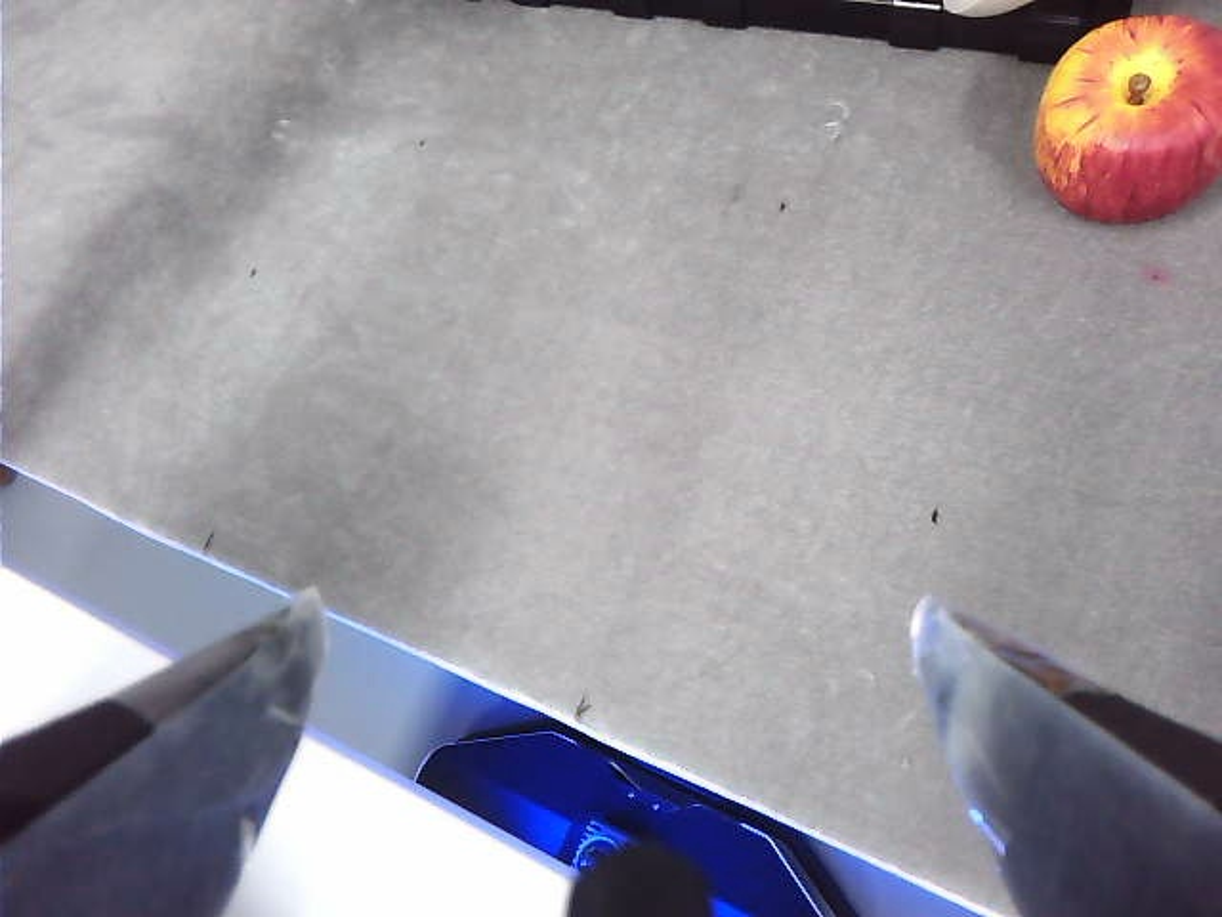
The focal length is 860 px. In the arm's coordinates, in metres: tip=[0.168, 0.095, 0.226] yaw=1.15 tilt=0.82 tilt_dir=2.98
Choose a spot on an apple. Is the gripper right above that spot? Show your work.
Apple: at (1131, 106)
Where the gripper would land: (770, 752)
Error right in the picture ≈ 0.156 m
Error up in the picture ≈ 0.227 m
Picture right, in the arm's axes = (cos(yaw), sin(yaw)) = (cos(1.15), sin(1.15)) = (0.408, 0.913)
Picture up, in the arm's axes = (-sin(yaw), cos(yaw)) = (-0.913, 0.408)
Move = error right * picture right + error up * picture up = 0.156 * (0.408, 0.913) + 0.227 * (-0.913, 0.408) = (-0.144, 0.235) m
Target = tip + move = (0.168, 0.095) + (-0.144, 0.235) = (0.024, 0.330) m
Length of the move = sqrt((-0.144)^2 + 0.235^2) = 0.276 m
Lined up (within 0.02 m)? 0.276 >= 0.02, so no
